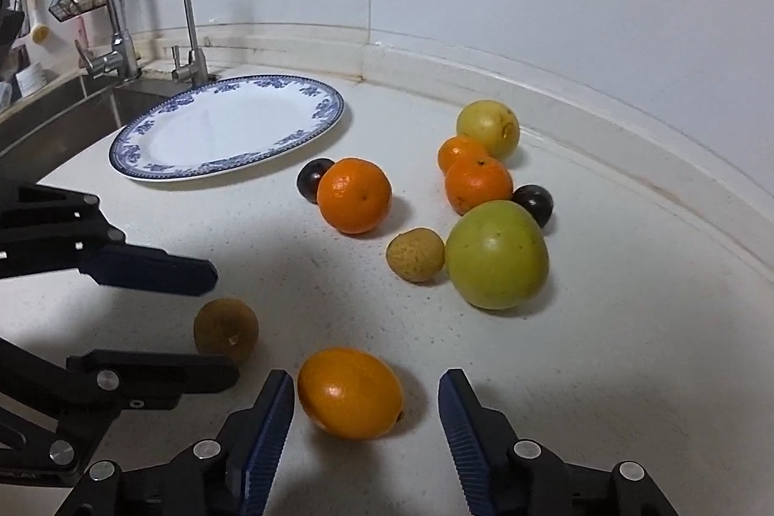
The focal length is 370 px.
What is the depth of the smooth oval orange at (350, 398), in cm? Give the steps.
Real size ≈ 3.1 cm
Edge pixels: (350, 348), (350, 440)
Size in pixels = 440 - 348 = 92 px
Depth = focal length * real size / size in pixels = 370 * 3.1 / 92 = 12.5 cm
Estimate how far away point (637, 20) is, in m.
0.191
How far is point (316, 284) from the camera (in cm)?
18.1
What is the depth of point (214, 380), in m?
0.120
